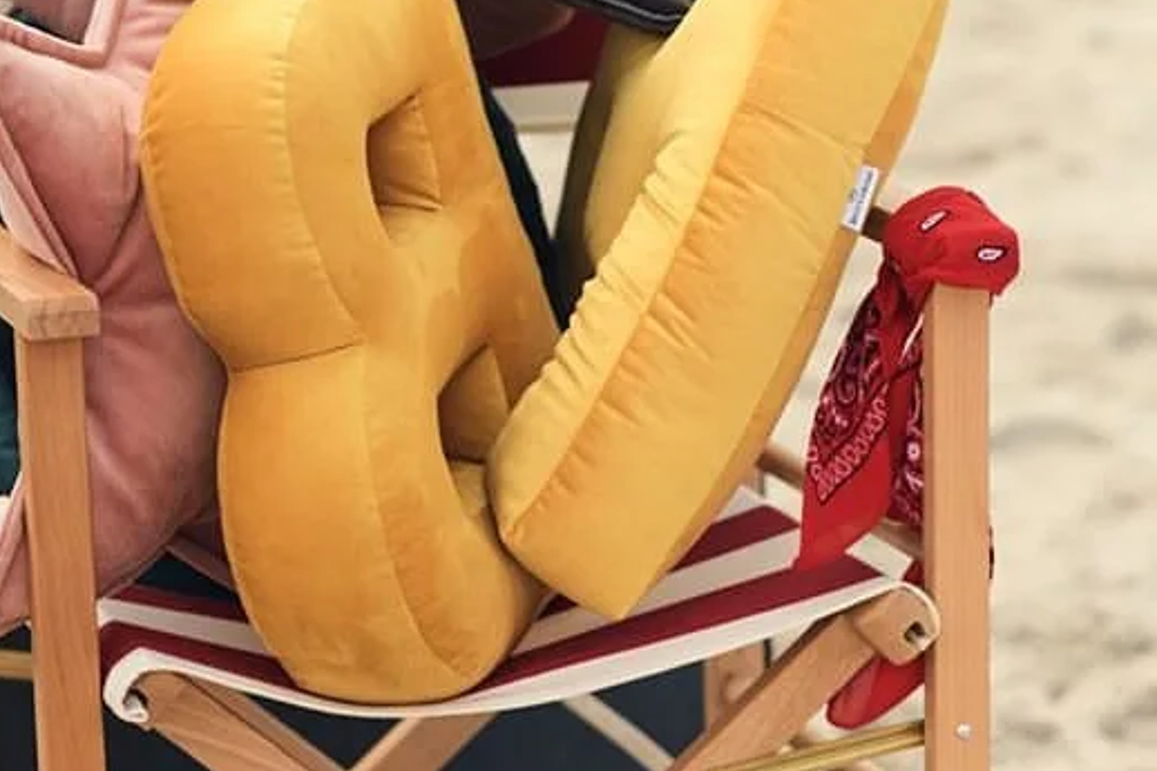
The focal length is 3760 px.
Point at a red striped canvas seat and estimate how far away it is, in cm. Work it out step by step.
Pixel: (550, 651)
Edge pixels: (108, 671), (892, 584)
Size in pixels = √((892 − 108)² + (671 − 584)²) = 789 px
True size ≈ 42.9 cm
Distance = focal length × true size / size in pixels = 3760 × 42.9 / 789 = 204.4 cm
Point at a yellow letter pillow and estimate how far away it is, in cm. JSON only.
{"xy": [351, 305], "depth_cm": 194.1}
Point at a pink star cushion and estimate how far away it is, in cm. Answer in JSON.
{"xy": [101, 226], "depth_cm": 195.6}
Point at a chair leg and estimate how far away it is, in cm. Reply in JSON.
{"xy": [65, 638], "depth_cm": 194.3}
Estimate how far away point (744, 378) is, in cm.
198.1
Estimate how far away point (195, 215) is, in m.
1.914
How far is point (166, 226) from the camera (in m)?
1.926
